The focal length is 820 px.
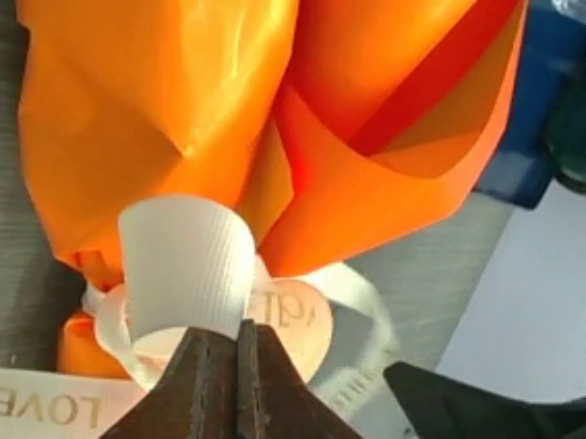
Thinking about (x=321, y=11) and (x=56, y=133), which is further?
(x=56, y=133)

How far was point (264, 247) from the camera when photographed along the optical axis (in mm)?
228

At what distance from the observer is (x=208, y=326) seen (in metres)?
0.14

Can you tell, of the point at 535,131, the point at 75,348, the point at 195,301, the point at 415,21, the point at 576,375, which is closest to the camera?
the point at 195,301

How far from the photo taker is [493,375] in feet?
2.71

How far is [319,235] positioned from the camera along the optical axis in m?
0.21

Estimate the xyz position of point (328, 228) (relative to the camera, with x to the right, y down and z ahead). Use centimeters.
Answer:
(0.9, 0.2, 21.0)

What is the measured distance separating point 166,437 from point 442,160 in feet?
0.43

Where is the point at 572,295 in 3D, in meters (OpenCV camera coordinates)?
(0.268, 0.073, 0.795)

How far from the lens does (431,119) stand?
0.22 meters

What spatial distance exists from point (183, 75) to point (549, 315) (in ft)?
2.28

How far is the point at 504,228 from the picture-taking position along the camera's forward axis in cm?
78.5

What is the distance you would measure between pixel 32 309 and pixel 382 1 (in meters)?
0.17

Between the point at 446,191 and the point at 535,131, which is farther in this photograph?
the point at 535,131

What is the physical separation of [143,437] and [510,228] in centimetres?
77.3

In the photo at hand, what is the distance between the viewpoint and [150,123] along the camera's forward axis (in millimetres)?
189

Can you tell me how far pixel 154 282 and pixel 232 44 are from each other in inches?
2.32

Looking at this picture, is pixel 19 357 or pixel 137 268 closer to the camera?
pixel 137 268

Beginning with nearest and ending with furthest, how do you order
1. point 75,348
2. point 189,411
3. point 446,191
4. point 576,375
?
point 189,411, point 446,191, point 75,348, point 576,375

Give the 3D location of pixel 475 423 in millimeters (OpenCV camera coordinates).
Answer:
(98, 110, 444)

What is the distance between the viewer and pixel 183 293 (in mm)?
145

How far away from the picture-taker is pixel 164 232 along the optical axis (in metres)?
0.15

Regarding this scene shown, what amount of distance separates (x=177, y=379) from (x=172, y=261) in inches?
1.75
